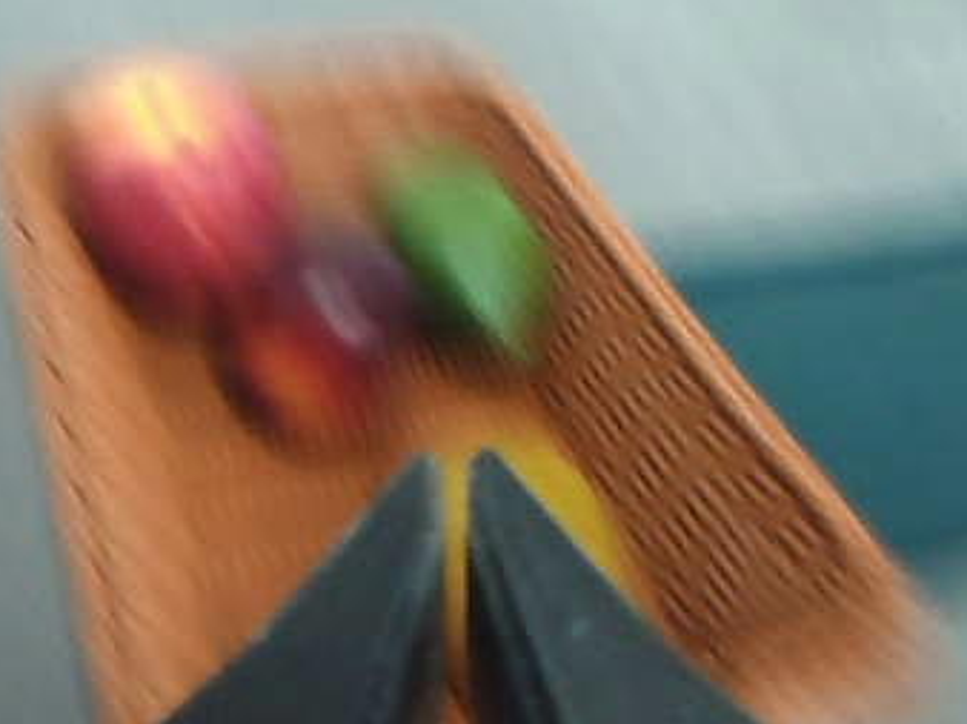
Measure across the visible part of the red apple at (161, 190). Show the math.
True span ≈ 6.9 cm
Edge pixels: (76, 215), (277, 157)
Span in pixels = √((277 − 76)² + (215 − 157)²) = 209 px
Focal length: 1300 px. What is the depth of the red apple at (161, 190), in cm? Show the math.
Distance = focal length × true span / span in pixels = 1300 × 6.9 / 209 = 42.9 cm
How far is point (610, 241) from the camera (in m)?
0.437
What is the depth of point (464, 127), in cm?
51.6
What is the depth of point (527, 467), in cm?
35.1
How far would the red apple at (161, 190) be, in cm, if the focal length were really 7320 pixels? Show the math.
Distance = focal length × true span / span in pixels = 7320 × 6.9 / 209 = 241.7 cm
